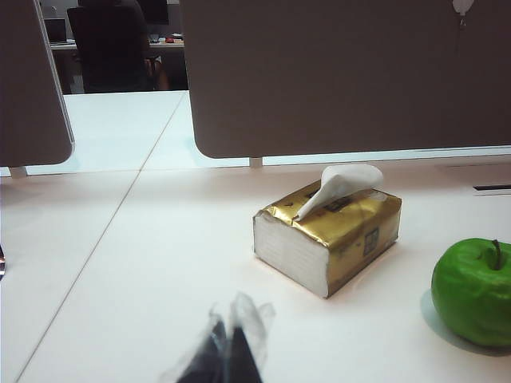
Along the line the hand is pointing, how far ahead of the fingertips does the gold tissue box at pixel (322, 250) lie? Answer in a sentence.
The forward distance from the fingertips along the tool axis to the gold tissue box at pixel (322, 250) is 19.3 cm.

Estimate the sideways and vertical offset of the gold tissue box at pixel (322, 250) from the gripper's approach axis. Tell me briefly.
Shift 6.1 cm to the right and 12.2 cm down.

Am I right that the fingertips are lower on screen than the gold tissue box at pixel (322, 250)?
Yes.

